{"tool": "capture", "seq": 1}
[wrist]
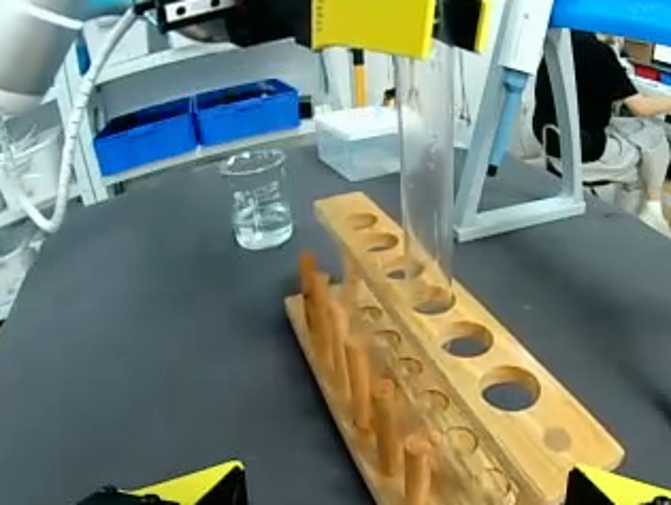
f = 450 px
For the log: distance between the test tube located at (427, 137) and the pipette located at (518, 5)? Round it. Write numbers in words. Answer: Twenty-two centimetres
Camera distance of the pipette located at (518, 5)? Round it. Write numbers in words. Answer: Twenty-eight centimetres
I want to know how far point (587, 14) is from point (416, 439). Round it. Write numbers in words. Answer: Thirty-one centimetres
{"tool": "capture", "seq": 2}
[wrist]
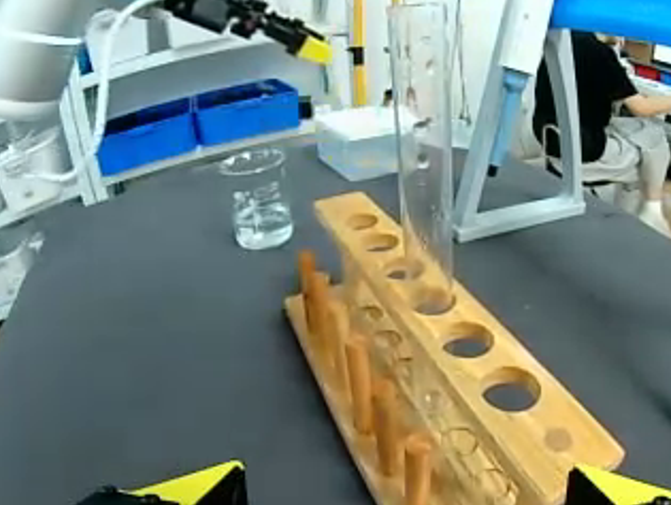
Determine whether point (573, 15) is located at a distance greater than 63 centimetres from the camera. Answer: No
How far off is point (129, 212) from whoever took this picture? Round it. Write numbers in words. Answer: Sixty centimetres
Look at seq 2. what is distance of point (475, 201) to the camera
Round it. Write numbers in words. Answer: Forty centimetres
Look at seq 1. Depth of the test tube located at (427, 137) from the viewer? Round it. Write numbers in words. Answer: Fifteen centimetres
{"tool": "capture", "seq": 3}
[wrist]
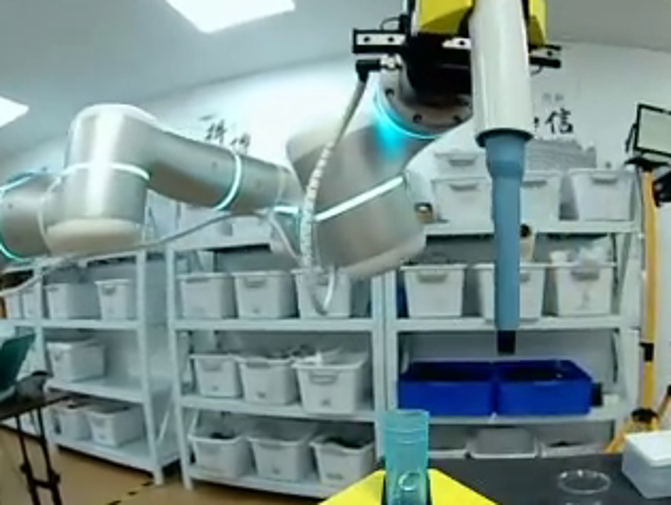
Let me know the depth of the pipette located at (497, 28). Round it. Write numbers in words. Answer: Seventeen centimetres
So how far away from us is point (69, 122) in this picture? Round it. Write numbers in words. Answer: Three hundred fifty-one centimetres
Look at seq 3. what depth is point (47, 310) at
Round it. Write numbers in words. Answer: Two hundred eighty-four centimetres
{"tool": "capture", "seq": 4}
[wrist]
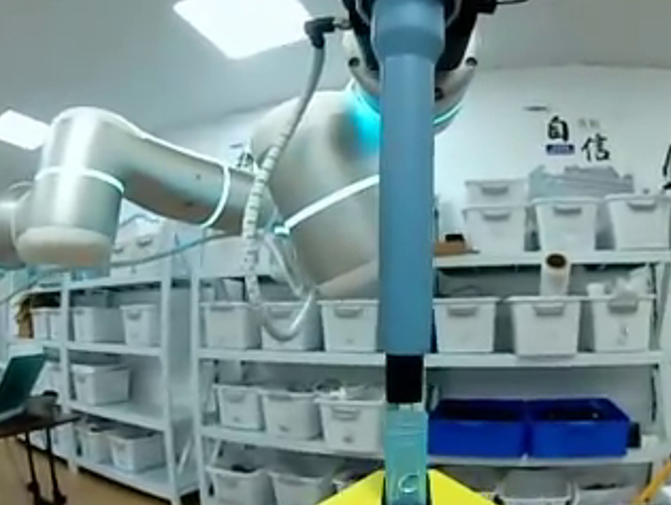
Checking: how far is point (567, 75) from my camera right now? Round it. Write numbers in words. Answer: Two hundred twenty-eight centimetres
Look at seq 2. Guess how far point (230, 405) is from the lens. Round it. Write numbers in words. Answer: Twenty-seven centimetres
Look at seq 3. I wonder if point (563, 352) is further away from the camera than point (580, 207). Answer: Yes
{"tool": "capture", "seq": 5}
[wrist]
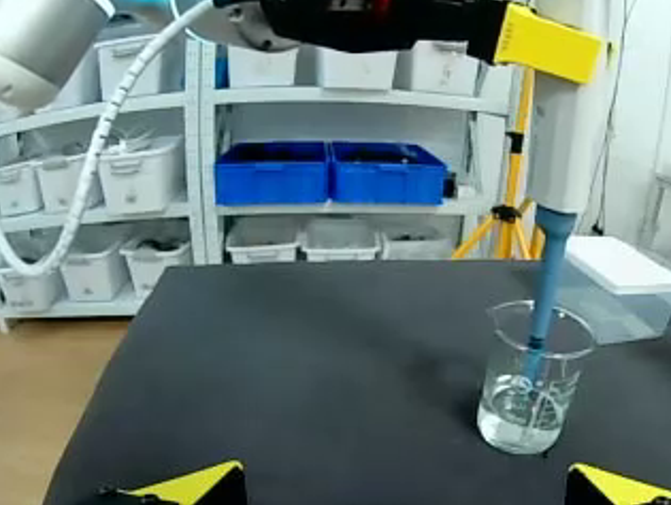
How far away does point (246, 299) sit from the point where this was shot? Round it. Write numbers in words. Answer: Forty-five centimetres
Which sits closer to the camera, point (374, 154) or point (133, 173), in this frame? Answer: Point (133, 173)
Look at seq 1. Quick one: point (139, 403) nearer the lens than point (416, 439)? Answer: No
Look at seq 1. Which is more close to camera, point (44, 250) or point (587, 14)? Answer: Point (587, 14)
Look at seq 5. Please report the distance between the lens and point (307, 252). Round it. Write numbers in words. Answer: One hundred seventy-five centimetres
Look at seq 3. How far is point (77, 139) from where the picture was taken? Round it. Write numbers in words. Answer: Forty-nine centimetres
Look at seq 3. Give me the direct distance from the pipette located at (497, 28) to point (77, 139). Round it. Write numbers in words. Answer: Fifty-one centimetres
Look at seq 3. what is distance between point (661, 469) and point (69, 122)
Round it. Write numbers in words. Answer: Four hundred fifty-one centimetres
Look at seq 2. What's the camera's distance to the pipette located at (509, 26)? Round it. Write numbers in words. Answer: Twenty-nine centimetres
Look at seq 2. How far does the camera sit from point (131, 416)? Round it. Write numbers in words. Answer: Twenty-seven centimetres
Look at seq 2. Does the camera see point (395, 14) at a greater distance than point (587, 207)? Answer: No
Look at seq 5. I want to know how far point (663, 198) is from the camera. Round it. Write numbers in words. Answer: Two hundred centimetres
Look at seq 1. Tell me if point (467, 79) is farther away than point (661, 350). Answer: Yes
